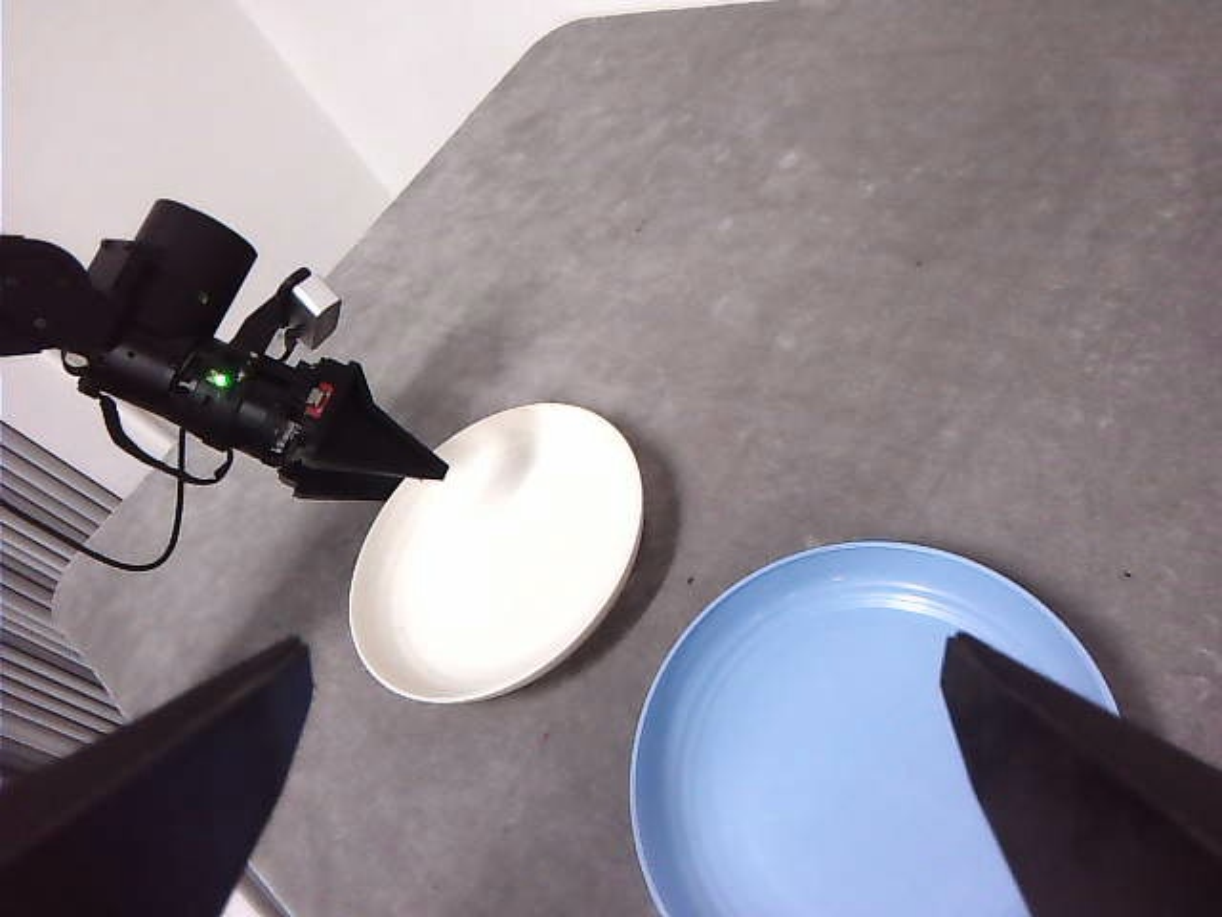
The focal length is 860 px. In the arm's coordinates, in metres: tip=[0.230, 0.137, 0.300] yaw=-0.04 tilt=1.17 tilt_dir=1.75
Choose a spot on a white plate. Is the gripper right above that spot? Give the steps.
White plate: at (493, 564)
Going straight down, the gripper lands: below the image
Error right in the image ≈ -0.216 m
Error up in the image ≈ 0.248 m
Image right, in the arm's axes = (cos(yaw), sin(yaw)) = (cos(-0.04), sin(-0.04)) = (0.999, -0.040)
Image up, in the arm's axes = (-sin(yaw), cos(yaw)) = (0.040, 0.999)
Move = error right × image right + error up × image up = -0.216 × (0.999, -0.040) + 0.248 × (0.040, 0.999) = (-0.206, 0.256) m
Goal = tip + move = (0.230, 0.137) + (-0.206, 0.256) = (0.024, 0.393) m
Length of the move = √((-0.206)² + 0.256²) = 0.329 m
Lined up (within 0.02 m)? 0.329 ≥ 0.02, so no
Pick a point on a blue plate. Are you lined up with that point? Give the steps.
Blue plate: at (799, 778)
Going straight down, the gripper lands: below the image
Error right in the image ≈ -0.050 m
Error up in the image ≈ 0.091 m
Image right, in the arm's axes = (cos(yaw), sin(yaw)) = (cos(-0.04), sin(-0.04)) = (0.999, -0.040)
Image up, in the arm's axes = (-sin(yaw), cos(yaw)) = (0.040, 0.999)
Move = error right × image right + error up × image up = -0.050 × (0.999, -0.040) + 0.091 × (0.040, 0.999) = (-0.046, 0.093) m
Goal = tip + move = (0.230, 0.137) + (-0.046, 0.093) = (0.184, 0.230) m
Length of the move = √((-0.046)² + 0.093²) = 0.104 m
Lined up (within 0.02 m)? 0.104 ≥ 0.02, so no
